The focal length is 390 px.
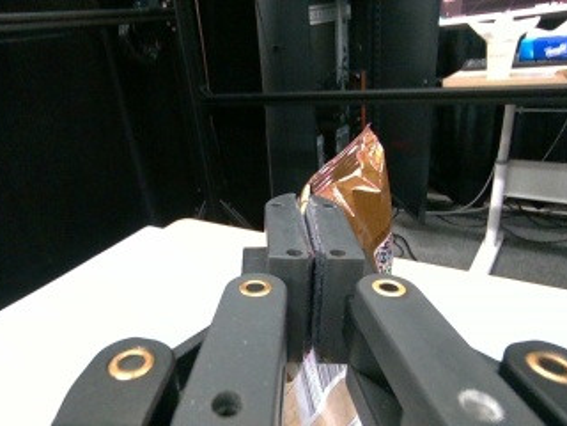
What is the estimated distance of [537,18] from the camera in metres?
1.051

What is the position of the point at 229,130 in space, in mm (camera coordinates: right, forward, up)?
(-219, 1542, 332)

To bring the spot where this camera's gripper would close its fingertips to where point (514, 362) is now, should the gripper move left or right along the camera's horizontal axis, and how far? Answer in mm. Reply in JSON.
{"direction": "right", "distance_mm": 30}

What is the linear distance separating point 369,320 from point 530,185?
5.605ft

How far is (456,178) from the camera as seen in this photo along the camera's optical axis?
195.0 centimetres

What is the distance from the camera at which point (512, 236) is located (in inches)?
69.51

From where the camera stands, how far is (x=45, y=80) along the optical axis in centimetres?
104.3

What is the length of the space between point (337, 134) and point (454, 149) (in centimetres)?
56.9

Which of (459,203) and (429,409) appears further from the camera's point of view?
(459,203)

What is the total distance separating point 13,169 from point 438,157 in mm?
1787

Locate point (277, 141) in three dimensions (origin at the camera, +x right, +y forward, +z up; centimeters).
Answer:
(-2.6, 150.9, 28.1)

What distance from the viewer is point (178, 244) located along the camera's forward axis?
585 mm

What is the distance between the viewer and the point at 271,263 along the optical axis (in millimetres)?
80

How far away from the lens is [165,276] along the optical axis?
0.508 meters

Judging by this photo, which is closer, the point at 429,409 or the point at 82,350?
the point at 429,409

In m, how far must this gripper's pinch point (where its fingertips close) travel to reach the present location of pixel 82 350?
0.386

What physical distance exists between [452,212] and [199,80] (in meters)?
1.358

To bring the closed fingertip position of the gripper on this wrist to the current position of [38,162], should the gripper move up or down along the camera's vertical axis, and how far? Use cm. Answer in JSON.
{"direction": "up", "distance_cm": 15.1}

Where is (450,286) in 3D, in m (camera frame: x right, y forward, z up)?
(0.188, 0.443, -0.083)

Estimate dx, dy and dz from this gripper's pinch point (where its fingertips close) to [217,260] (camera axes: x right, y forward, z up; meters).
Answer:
(-0.096, 0.418, -0.059)

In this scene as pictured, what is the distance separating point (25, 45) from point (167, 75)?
49.6 cm

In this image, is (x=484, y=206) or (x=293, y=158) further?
(x=484, y=206)

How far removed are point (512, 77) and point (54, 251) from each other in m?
1.396

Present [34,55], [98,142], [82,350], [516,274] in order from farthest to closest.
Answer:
[516,274] > [98,142] > [34,55] > [82,350]

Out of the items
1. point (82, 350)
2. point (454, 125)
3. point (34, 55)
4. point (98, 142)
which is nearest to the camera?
point (82, 350)

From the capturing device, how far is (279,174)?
1.568 m

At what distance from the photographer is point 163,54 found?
1.377 meters
